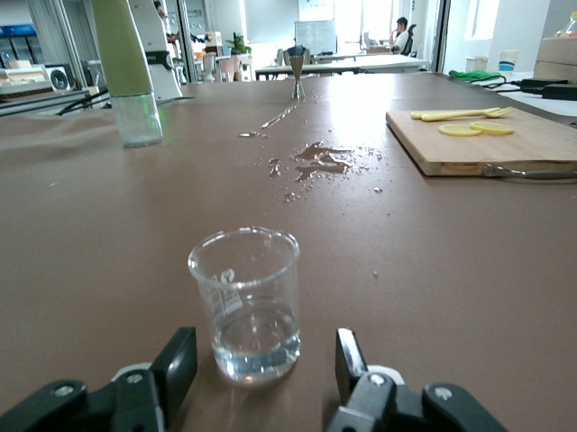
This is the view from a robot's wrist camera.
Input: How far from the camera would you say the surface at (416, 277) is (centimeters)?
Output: 22.8 centimeters.
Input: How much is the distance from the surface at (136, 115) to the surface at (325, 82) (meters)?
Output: 1.013 meters.
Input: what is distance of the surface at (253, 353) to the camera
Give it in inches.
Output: 6.4 inches.
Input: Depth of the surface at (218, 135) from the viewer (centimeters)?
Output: 64.3 centimeters.
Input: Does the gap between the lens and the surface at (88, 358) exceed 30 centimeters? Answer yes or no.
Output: No.
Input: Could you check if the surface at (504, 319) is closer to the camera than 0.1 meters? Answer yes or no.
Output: No.
